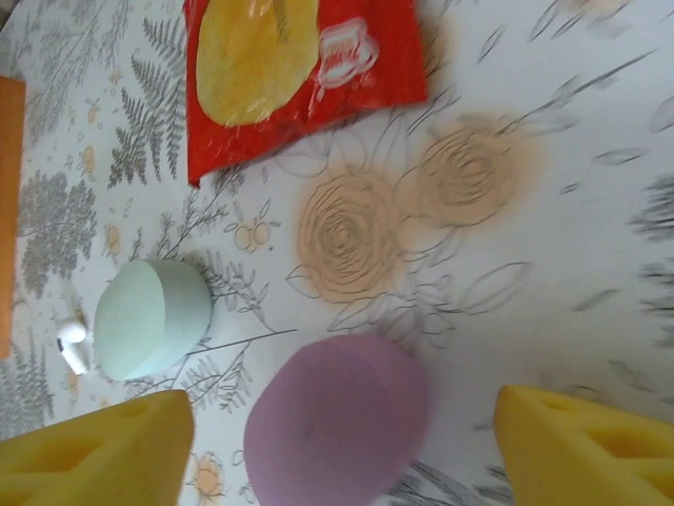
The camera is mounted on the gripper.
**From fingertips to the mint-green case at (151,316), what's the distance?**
The gap is 9 centimetres.

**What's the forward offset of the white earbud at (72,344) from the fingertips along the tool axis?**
Estimated 12 centimetres.

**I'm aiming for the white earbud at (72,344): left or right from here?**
Should be left.

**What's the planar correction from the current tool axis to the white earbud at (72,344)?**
The gripper should go 15 centimetres left and 7 centimetres down.

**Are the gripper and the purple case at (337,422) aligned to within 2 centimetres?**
yes

